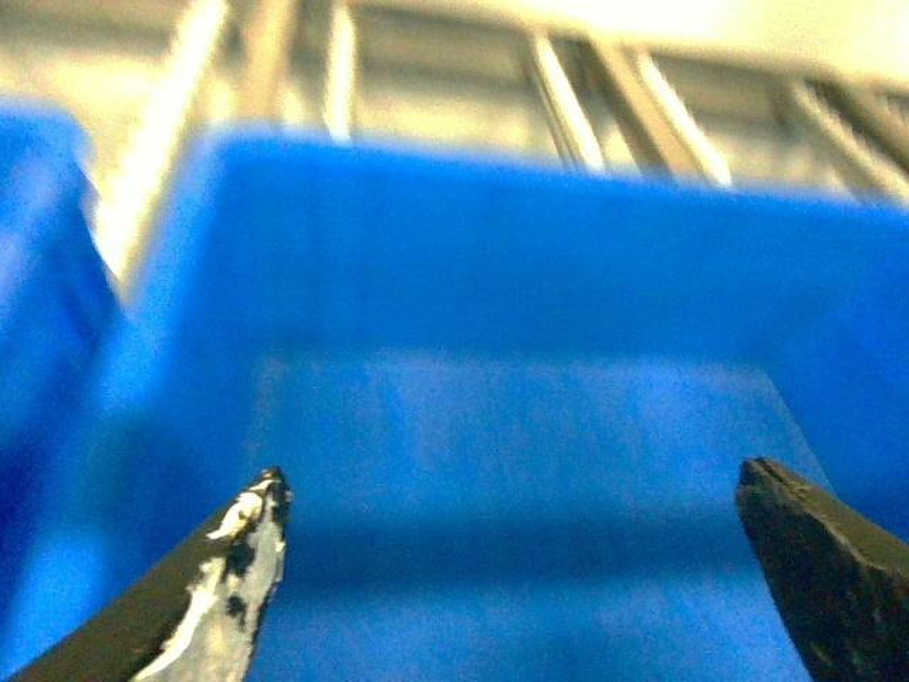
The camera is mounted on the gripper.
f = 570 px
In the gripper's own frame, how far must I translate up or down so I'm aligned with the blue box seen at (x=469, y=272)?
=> down 2.5 in
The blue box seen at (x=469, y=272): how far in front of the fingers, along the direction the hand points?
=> about 9.5 in
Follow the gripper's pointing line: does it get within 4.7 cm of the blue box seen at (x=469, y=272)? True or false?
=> false
